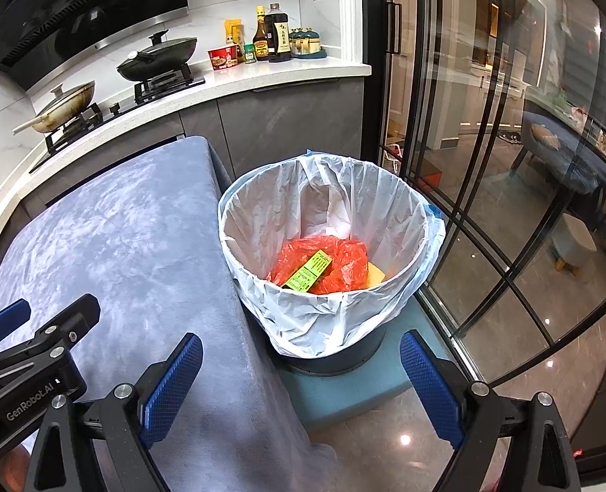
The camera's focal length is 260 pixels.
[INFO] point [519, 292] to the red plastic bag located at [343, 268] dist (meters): 0.564
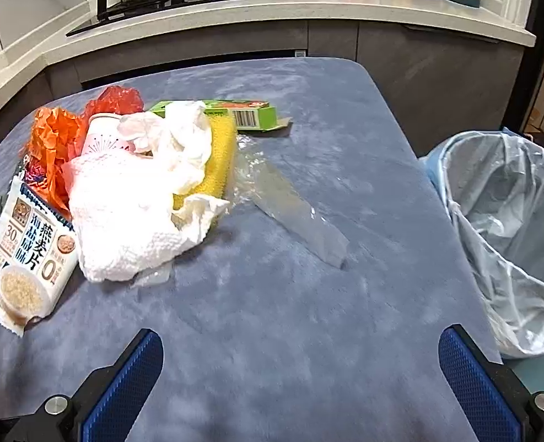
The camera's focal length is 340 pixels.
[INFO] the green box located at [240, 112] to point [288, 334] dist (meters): 0.238
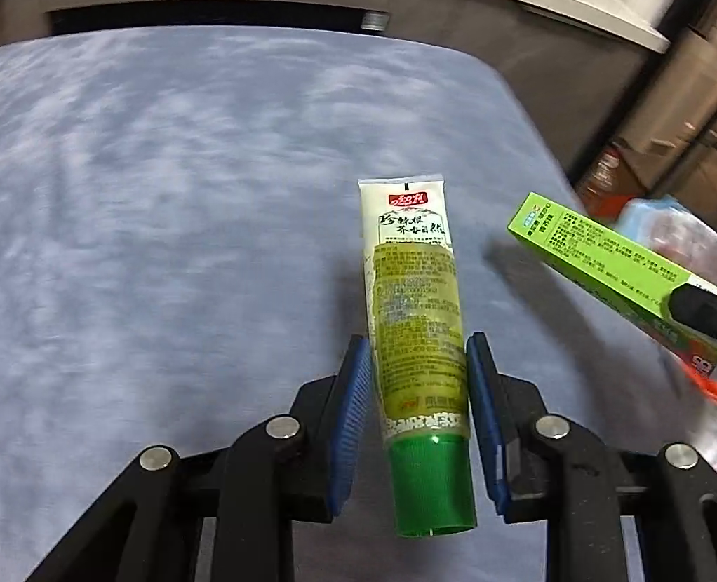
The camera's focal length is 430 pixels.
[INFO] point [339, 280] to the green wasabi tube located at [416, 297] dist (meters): 0.129
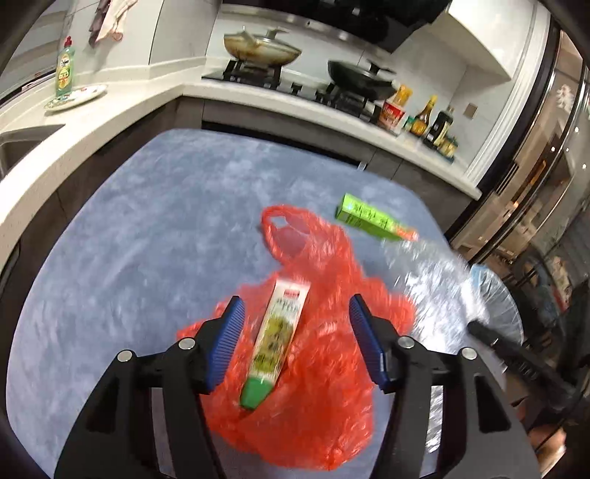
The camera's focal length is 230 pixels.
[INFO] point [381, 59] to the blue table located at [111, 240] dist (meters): 1.354
